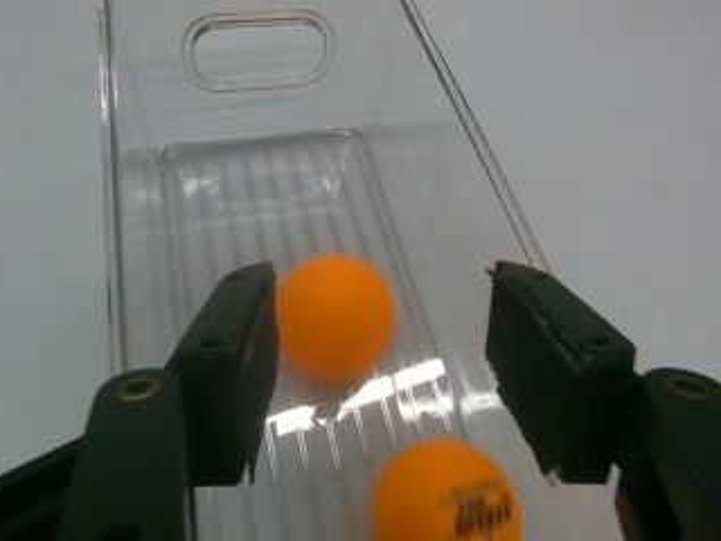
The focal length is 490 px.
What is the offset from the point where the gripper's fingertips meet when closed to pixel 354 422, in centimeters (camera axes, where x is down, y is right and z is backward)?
(4.6, -0.7, -5.4)

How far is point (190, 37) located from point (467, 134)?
0.435ft

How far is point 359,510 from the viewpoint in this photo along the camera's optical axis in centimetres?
15.5

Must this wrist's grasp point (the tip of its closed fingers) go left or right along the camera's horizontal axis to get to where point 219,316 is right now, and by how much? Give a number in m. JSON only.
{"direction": "left", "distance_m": 0.029}

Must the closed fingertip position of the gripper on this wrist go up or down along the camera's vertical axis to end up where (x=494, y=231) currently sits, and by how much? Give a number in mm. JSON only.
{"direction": "up", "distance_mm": 23}

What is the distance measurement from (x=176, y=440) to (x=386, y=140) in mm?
189

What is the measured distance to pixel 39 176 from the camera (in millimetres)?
192

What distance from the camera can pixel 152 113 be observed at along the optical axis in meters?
0.189

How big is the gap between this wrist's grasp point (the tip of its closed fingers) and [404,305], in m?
0.079

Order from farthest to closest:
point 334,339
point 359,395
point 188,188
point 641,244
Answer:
point 641,244
point 188,188
point 359,395
point 334,339

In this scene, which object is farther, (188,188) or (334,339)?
(188,188)

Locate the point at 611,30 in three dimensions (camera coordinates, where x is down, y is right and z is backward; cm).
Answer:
(-14.3, 14.9, -29.6)

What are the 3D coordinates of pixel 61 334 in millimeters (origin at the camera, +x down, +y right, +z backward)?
(23, -105, -165)

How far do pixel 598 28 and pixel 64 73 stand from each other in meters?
0.293

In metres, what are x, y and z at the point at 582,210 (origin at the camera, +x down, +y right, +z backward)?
(-0.027, 0.100, -0.227)

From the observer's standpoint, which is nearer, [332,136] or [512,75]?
[332,136]

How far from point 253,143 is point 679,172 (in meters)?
0.208

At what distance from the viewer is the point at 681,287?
21.5cm

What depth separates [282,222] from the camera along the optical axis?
0.652 feet

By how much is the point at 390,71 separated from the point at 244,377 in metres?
0.211

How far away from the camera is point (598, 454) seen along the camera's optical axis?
72mm

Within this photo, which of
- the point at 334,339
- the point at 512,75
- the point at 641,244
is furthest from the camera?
the point at 512,75

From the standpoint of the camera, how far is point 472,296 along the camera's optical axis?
0.196 m

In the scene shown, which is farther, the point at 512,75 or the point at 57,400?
the point at 512,75

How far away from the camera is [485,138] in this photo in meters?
0.238

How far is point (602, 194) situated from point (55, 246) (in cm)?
23.7

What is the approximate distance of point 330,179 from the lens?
0.212 metres
